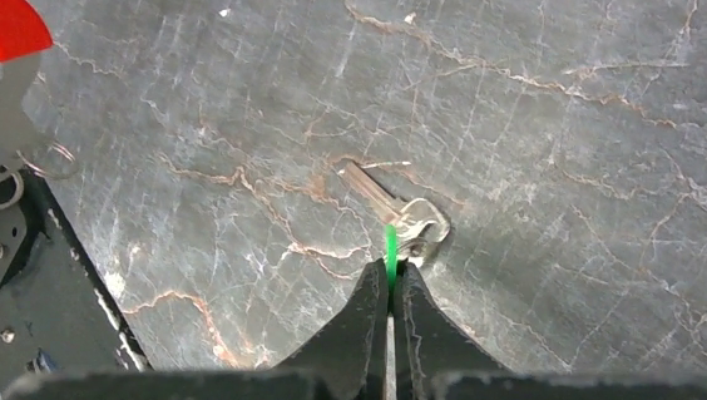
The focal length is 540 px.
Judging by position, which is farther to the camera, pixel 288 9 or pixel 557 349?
pixel 288 9

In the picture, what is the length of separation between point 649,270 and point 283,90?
16.4 cm

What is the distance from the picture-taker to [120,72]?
0.32 meters

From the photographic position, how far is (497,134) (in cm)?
18.6

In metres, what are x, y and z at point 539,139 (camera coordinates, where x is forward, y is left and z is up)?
(0.177, -0.062, 0.020)

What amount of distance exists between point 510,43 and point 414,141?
0.161ft

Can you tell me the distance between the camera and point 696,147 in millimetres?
150

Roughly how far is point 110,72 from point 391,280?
0.852 feet

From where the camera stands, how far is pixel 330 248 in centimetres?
22.3

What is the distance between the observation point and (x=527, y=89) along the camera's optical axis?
0.18 m

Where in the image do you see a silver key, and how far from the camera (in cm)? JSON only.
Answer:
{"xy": [386, 201], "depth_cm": 21.0}

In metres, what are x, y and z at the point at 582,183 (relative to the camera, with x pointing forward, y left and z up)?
(0.168, -0.073, 0.005)

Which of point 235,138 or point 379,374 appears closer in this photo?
point 379,374

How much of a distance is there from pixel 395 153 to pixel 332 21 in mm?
66

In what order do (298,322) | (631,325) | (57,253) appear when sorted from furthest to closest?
(57,253)
(298,322)
(631,325)

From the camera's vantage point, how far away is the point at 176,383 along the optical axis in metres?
0.03

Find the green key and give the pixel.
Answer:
(389, 246)

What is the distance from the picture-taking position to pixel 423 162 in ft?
0.66

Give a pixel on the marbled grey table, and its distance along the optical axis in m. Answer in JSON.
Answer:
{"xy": [647, 98], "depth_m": 0.159}

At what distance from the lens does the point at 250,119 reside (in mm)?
255
